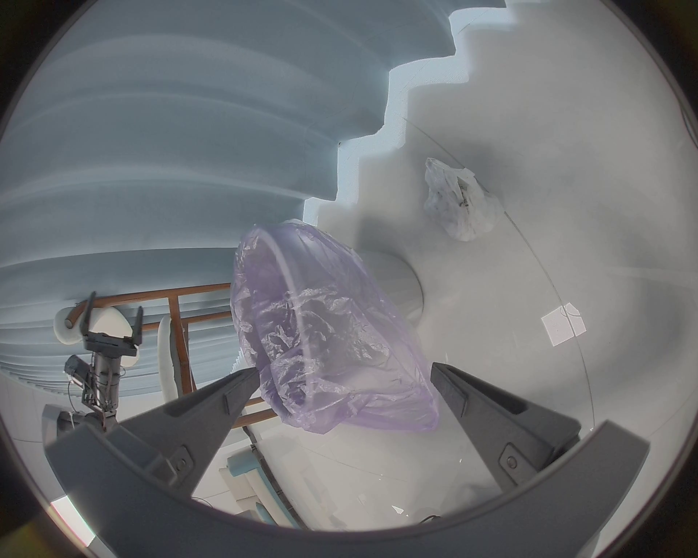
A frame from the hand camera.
estimated depth of the point at x=515, y=315: 20 centimeters
the point at x=489, y=279 depth from viewpoint: 23 centimeters
distant one of the point at x=233, y=246, the point at x=196, y=192: the point at x=233, y=246
camera range to the point at x=252, y=162: 27 centimeters
viewer distance to the point at x=394, y=167: 33 centimeters
the point at x=305, y=156 depth: 34 centimeters
